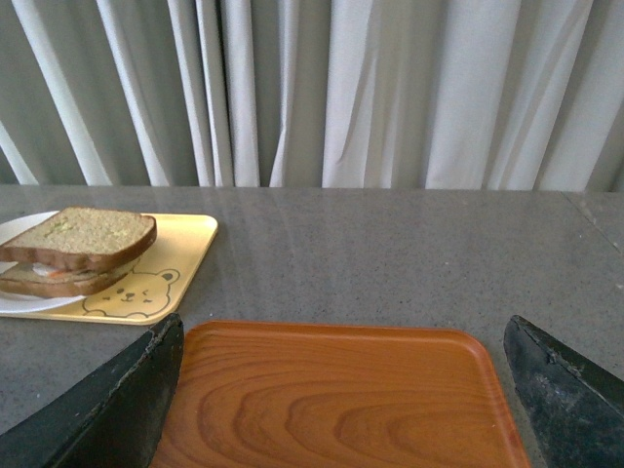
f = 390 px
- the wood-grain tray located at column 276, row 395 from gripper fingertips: 27.8cm
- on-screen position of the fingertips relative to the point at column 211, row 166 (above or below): below
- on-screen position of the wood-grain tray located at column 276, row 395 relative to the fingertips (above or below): below
